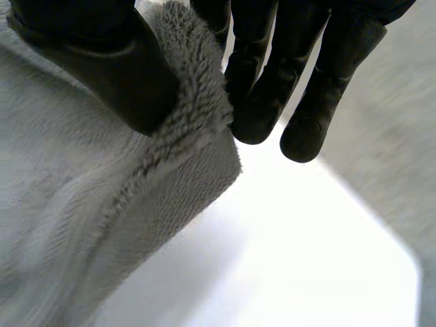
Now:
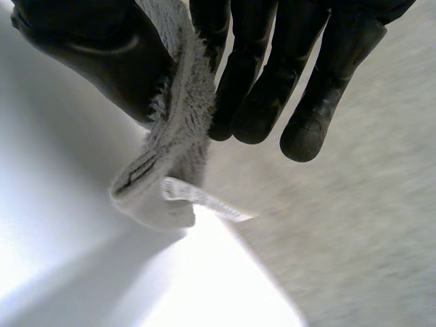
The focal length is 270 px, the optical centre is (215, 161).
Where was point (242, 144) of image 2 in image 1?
hidden
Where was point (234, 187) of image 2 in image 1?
[334, 132]
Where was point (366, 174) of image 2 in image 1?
out of view
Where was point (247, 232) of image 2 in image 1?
[351, 175]
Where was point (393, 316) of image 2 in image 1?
out of view
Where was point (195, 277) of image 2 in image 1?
[303, 212]
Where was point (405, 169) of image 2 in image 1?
out of view
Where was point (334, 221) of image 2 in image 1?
out of view
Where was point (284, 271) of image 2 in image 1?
[391, 210]
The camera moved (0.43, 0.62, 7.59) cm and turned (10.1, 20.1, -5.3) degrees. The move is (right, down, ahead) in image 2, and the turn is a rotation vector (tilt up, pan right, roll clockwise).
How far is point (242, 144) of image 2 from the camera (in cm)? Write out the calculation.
Match in image 1: hidden, so can't triangulate
Depth by eye ≈ 59.9 cm
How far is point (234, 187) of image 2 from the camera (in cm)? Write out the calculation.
Match in image 1: (334, 132)
Lens distortion: small
Without the rotation = (334, 132) rotated by (-10.1, -20.1, 5.3) degrees = (232, 187)
Disparity in x = 232 − 234 = -2 px, too small to triangulate
Depth by eye ≈ 61.6 cm
